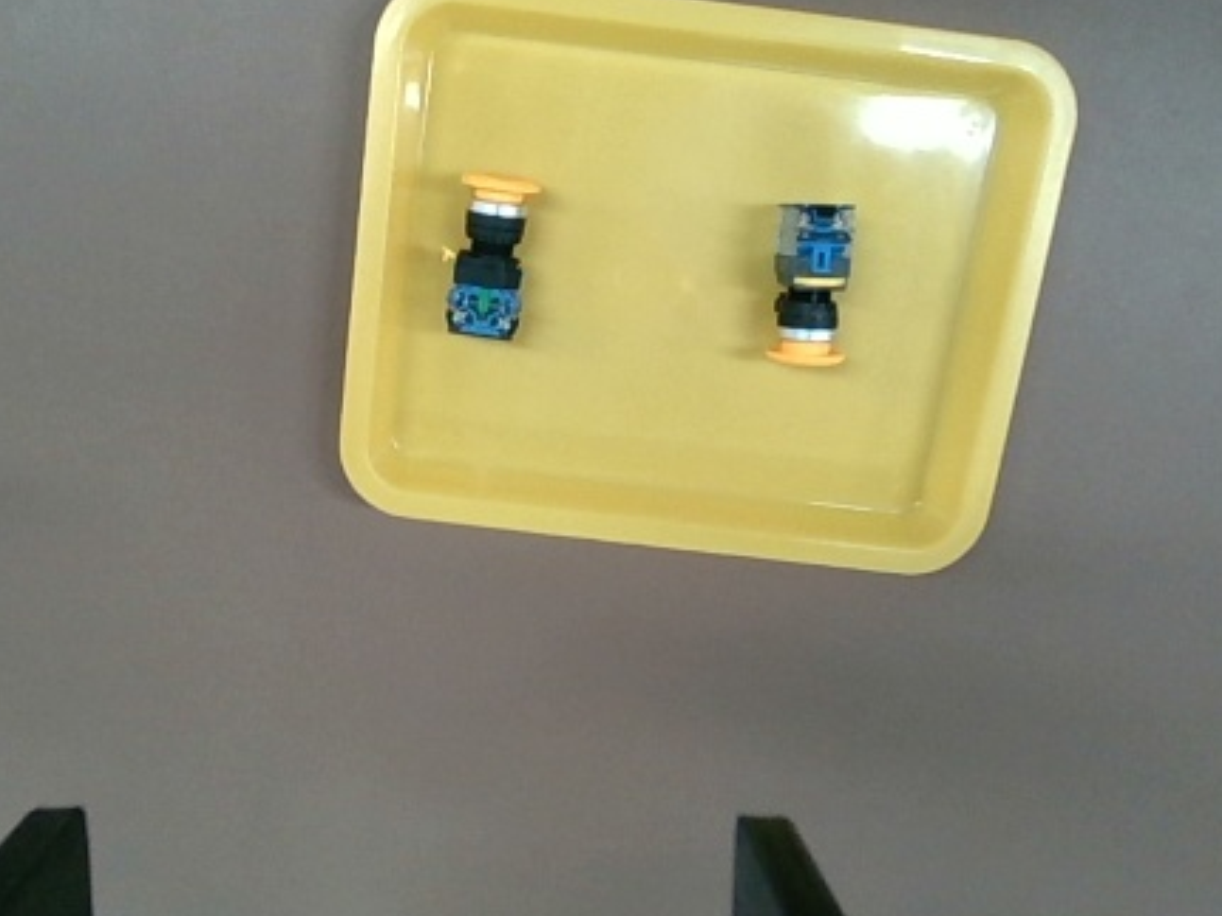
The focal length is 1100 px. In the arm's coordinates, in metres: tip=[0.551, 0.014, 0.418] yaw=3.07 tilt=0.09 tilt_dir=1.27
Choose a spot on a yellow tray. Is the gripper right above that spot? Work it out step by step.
Yellow tray: pixel (636, 415)
Going straight down, the gripper lands at: (482, 393)
Error right in the picture ≈ 0.080 m
Error up in the picture ≈ -0.012 m
Picture right, in the arm's axes = (cos(yaw), sin(yaw)) = (cos(3.07), sin(3.07)) = (-0.997, 0.072)
Picture up, in the arm's axes = (-sin(yaw), cos(yaw)) = (-0.072, -0.997)
Move = error right · picture right + error up · picture up = 0.080 · (-0.997, 0.072) + (-0.012) · (-0.072, -0.997) = (-0.079, 0.018) m
Target = tip + move = (0.551, 0.014) + (-0.079, 0.018) = (0.472, 0.032) m
Distance to move = √((-0.079)² + 0.018²) = 0.081 m
Lined up (within 0.02 m)? 0.081 ≥ 0.02, so no
